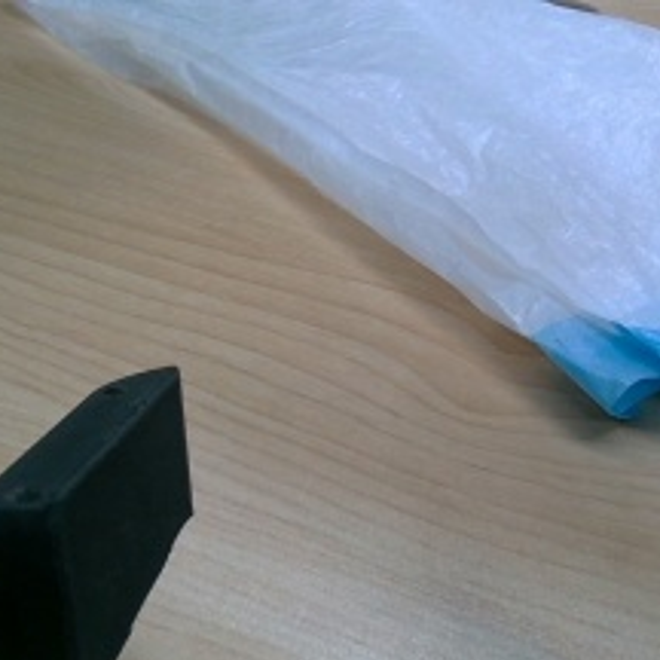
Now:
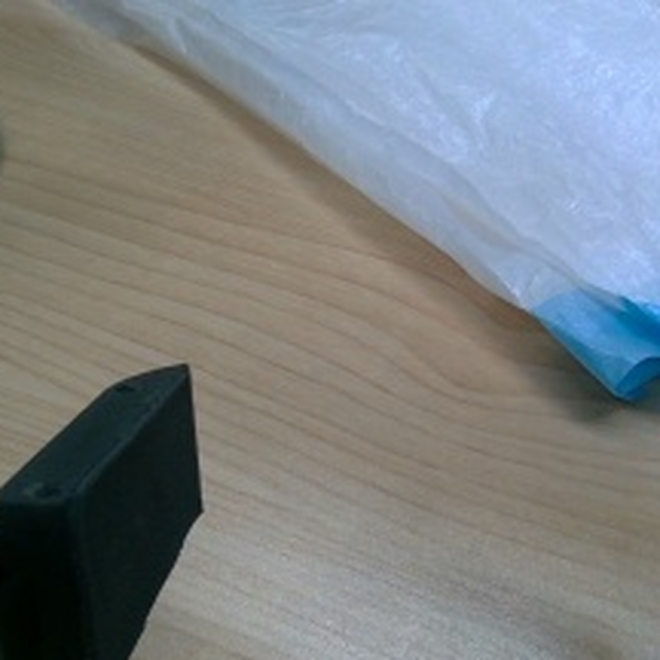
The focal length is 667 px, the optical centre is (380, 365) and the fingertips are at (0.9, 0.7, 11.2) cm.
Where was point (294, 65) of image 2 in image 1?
[302, 106]
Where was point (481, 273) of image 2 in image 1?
[483, 302]
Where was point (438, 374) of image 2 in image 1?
[444, 397]
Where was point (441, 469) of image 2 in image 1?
[451, 487]
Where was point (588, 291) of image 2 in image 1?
[584, 318]
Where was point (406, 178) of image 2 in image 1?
[410, 213]
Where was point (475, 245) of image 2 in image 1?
[477, 276]
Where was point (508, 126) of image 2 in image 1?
[506, 160]
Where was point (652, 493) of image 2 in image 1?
[649, 506]
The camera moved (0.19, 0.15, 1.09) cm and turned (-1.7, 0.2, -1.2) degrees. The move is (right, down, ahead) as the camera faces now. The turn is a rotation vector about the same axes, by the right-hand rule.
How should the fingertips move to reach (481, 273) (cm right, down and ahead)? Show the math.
Same point in image 1: (483, 302)
Lens distortion: small
With the camera's turn undone = (483, 302) rotated by (1.7, -0.2, 1.2) degrees = (482, 284)
Disparity in y = 284 - 273 = 11 px
Pixels from centre = 284 - 365 = -81 px
Depth = (focal length * move down - pixels from centre * move ahead) / disparity = (667 * 0.15 - (-81) * 1.09) / 11 = (100.05 - (-88.29)) / 11 = 188.34 / 11 = 17.1 cm
Right of the camera = (x - centre x) * depth / focal length = (481 - 380) * 17.1 / 667 = 2.6 cm
Down from the camera = (y - centre y) * depth / focal length = (273 - 365) * 17.1 / 667 = -2.4 cm
From the fingertips = (right, down, depth) - fingertips = (2.6, -2.4, 17.1) - (0.9, 0.7, 11.2) = (1.7, -3.1, 5.9) cm
Between the fingers? no
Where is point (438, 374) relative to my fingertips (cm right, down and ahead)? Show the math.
Same point in image 1: (444, 397)
Lens distortion: small
With the camera's turn undone = (444, 397) rotated by (1.7, -0.2, 1.2) degrees = (441, 378)
Disparity in y = 378 - 374 = 4 px, too small to triangulate
Depth by eye: about 16.6 cm
Right of the camera = (x - centre x) * depth / focal length = (438 - 380) * 16.6 / 667 = 1.4 cm
Down from the camera = (y - centre y) * depth / focal length = (374 - 365) * 16.6 / 667 = 0.2 cm
From the fingertips = (right, down, depth) - fingertips = (1.4, 0.2, 16.6) - (0.9, 0.7, 11.2) = (0.5, -0.5, 5.4) cm
Between the fingers? no
